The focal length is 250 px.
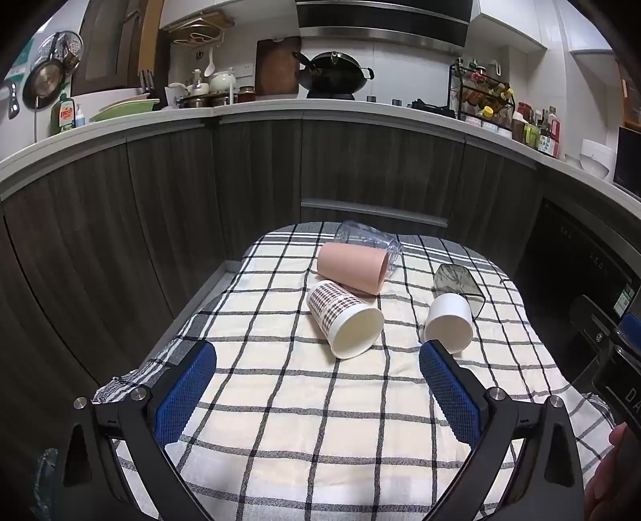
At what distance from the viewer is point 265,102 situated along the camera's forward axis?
70.7 centimetres

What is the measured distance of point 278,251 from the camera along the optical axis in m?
0.493

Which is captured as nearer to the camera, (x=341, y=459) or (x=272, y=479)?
(x=272, y=479)

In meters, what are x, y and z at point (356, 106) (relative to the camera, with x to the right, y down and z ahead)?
(0.126, -0.547, 0.674)

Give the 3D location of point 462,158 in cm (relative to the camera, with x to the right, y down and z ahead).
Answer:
(51.7, -41.0, 70.6)

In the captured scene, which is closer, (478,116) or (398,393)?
(398,393)

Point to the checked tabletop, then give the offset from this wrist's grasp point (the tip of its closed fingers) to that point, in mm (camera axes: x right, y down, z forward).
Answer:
[321,401], offset (3, 102, 107)

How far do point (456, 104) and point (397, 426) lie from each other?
137.8 centimetres

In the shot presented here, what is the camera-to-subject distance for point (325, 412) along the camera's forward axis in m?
0.226

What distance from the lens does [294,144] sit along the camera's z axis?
809mm

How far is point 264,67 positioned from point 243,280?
1370 mm

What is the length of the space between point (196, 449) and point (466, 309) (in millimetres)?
354

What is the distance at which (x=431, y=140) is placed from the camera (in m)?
0.702

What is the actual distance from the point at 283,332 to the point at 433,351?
249 mm

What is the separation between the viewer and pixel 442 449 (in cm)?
18.2

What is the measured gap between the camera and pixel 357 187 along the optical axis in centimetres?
86.2

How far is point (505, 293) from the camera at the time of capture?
40.5cm

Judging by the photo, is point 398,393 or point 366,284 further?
point 366,284
